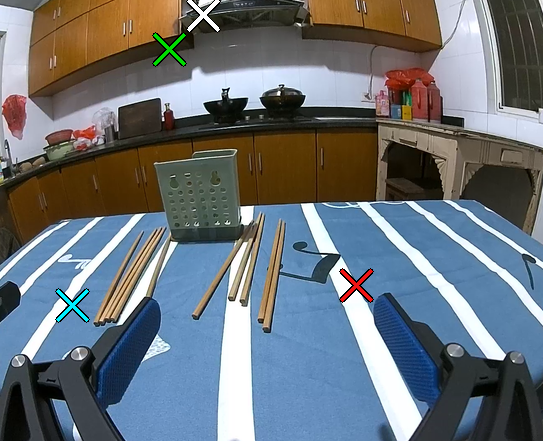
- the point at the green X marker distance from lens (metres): 1.623
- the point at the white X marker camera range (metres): 1.284
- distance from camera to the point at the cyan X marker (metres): 0.267
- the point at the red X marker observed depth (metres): 0.308
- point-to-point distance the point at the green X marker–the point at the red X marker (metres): 2.182
